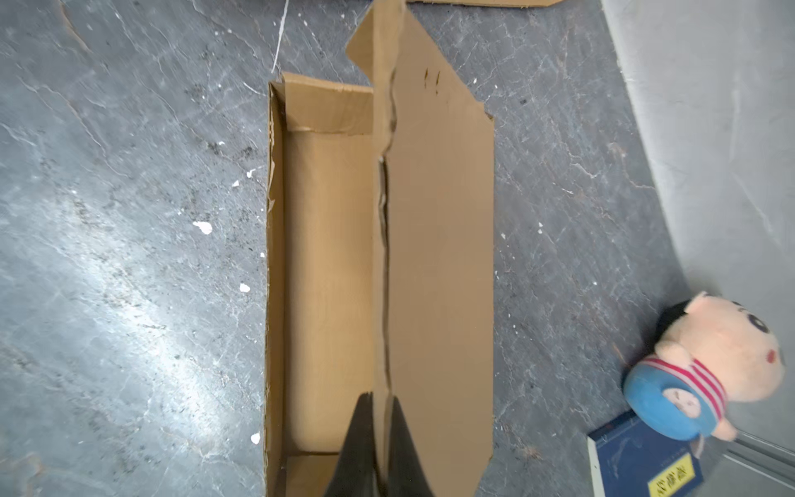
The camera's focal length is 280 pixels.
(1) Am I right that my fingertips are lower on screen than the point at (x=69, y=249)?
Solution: yes
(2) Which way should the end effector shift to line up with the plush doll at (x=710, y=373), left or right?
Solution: right
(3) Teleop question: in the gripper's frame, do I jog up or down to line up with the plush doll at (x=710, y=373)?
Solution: down
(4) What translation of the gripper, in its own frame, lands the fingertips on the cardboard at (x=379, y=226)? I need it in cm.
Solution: 0.1 cm right, 5.5 cm up and 1.8 cm forward
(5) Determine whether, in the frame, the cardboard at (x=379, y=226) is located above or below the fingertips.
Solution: above
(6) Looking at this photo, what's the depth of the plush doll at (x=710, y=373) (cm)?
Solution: ~31.1 cm
